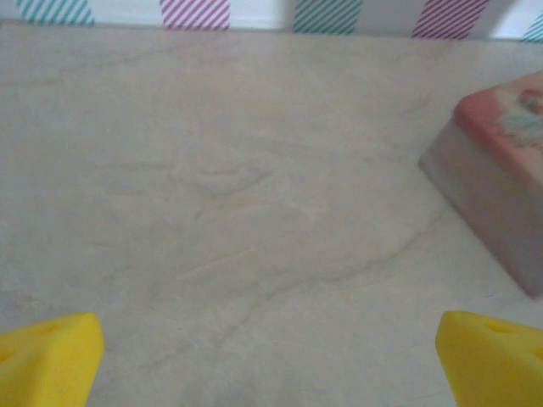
Using depth, how far is point [359, 180] from point [318, 181]? Measure in cm.
4.3 cm
how far away is point [359, 180] from the camera in this shot
Measure in cm.
34.1 cm
What is the Euclidean distance between point [478, 58] and point [41, 130]? Measure in cm.
56.1 cm
How much is the distance from point [250, 165] to point [220, 364]? Measure in cm.
18.4 cm
Is the separation between point [478, 58] and the camera under 100 cm?
yes
Next: point [220, 364] or point [41, 130], which is closer to the camera?
point [220, 364]
How much distance separates the camera from point [318, 181]? Measure in cm.
33.5 cm
Depth to point [496, 86], please. Measure in cm.
30.2 cm
